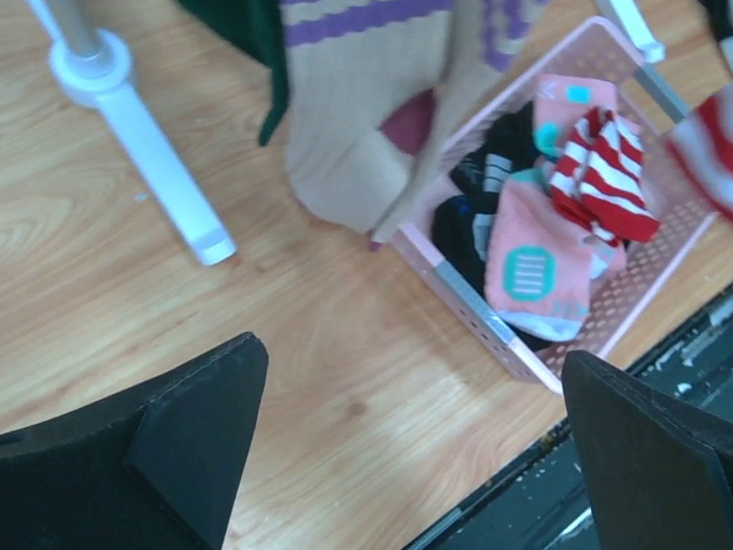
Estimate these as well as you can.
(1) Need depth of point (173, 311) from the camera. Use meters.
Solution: 0.43
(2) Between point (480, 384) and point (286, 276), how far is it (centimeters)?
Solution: 19
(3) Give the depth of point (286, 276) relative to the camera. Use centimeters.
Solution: 45
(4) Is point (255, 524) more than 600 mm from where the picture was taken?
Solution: No.
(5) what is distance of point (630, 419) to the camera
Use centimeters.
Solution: 10
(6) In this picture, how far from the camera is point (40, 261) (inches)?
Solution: 17
